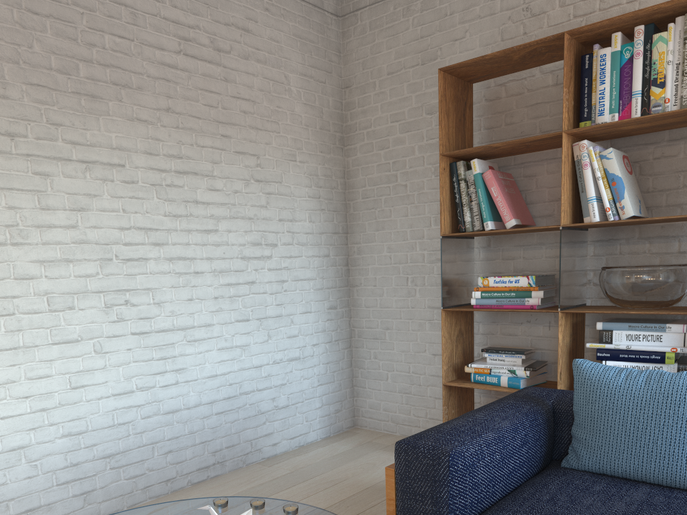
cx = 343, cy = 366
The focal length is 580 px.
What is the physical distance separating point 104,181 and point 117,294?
1.76ft

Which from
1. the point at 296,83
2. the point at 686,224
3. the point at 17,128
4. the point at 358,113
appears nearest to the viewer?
the point at 17,128

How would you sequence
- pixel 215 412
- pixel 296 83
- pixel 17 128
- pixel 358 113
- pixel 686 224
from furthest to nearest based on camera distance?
pixel 358 113
pixel 296 83
pixel 215 412
pixel 686 224
pixel 17 128

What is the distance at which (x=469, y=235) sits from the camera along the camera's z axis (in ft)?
10.8

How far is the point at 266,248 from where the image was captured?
11.7 ft

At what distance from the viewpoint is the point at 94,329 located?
9.18ft

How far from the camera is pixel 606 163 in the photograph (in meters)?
2.66

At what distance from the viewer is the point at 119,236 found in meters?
2.86

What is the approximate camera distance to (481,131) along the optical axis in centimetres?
338

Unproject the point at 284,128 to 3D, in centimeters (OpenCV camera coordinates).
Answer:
(-36, -147, 361)

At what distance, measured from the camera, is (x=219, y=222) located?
3297 mm

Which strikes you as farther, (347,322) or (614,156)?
(347,322)

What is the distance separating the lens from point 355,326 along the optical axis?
13.9ft

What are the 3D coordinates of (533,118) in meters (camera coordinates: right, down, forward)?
(1.03, -1.35, 3.18)

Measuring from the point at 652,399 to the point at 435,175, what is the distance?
2.17 m

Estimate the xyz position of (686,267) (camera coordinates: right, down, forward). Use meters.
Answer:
(1.51, -0.44, 2.58)

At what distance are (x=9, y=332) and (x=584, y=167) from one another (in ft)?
8.80

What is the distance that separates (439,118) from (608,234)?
107 cm

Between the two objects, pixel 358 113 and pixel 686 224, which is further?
pixel 358 113

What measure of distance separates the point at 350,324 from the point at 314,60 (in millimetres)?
1745

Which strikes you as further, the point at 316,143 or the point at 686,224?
the point at 316,143

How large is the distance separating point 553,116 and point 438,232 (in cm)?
91

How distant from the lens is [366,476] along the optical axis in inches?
131
